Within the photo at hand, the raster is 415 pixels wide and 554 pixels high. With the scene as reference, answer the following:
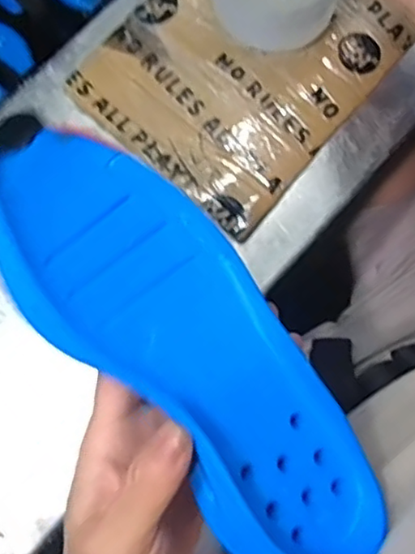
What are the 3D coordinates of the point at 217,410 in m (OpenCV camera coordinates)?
(0.006, 0.063, 0.310)

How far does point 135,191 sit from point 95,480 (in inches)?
5.43

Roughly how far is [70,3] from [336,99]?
0.784ft

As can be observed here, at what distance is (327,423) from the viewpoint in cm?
32.6

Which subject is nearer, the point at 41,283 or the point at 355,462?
the point at 41,283

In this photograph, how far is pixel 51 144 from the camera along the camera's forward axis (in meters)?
0.299

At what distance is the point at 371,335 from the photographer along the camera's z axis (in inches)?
22.85

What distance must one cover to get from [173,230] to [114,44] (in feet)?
0.723

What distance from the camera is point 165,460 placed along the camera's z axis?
0.957ft

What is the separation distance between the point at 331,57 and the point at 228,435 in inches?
11.82

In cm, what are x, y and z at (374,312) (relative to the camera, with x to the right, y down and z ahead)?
(16.0, 3.4, 59.5)

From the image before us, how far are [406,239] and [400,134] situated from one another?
0.673 feet

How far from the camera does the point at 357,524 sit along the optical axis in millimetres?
317

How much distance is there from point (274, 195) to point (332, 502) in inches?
8.50

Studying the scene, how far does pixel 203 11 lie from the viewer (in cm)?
47.2

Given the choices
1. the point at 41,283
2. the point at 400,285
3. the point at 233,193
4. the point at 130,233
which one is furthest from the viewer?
the point at 400,285

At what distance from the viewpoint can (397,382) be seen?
399 mm

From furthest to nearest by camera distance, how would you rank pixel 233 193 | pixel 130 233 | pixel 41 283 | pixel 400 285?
1. pixel 400 285
2. pixel 233 193
3. pixel 130 233
4. pixel 41 283

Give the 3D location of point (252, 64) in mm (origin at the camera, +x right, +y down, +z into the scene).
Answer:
(34, -160, 466)

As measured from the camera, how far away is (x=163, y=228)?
321 millimetres

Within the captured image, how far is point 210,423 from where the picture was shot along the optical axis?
12.04 inches

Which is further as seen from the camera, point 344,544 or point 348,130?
point 348,130

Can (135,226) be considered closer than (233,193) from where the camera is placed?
Yes
